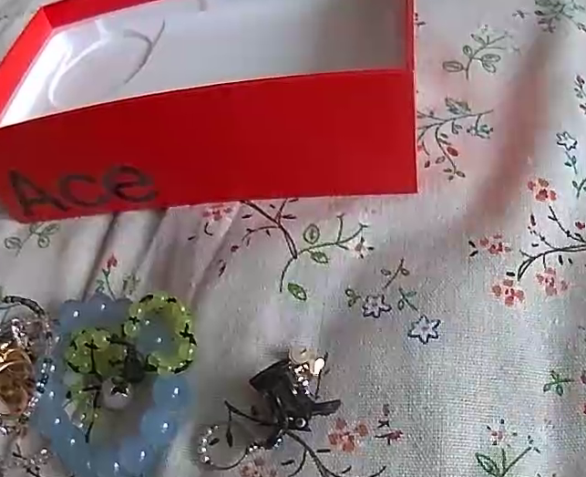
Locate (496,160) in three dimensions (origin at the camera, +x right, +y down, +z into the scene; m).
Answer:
(0.077, -0.032, 0.206)

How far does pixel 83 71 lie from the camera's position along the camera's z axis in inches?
9.40

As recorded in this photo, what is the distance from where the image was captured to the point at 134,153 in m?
0.20

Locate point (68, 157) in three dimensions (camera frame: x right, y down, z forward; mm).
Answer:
(-85, -32, 200)

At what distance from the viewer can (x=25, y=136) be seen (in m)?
0.19

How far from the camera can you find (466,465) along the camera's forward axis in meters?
0.14

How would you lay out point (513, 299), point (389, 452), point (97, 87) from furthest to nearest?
point (97, 87) → point (513, 299) → point (389, 452)

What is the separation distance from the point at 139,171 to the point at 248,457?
0.362ft

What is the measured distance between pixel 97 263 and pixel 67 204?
3.1cm

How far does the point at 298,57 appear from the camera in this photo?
0.20m

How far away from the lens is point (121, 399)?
7.01 inches

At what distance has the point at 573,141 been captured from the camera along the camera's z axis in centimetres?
20.1

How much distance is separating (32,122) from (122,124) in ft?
0.12

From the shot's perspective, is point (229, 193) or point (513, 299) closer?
point (513, 299)

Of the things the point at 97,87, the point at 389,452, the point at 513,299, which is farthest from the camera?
the point at 97,87

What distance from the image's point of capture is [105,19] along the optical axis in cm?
24.7

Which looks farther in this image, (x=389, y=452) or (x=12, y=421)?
(x=12, y=421)

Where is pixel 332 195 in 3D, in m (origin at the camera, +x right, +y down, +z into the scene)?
(0.014, -0.016, 0.207)

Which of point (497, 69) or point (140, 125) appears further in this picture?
point (497, 69)

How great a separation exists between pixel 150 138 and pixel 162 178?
21mm

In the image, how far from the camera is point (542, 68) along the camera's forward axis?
0.757ft

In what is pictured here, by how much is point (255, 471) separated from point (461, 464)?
0.195 ft

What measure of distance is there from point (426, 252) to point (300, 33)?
0.10 m
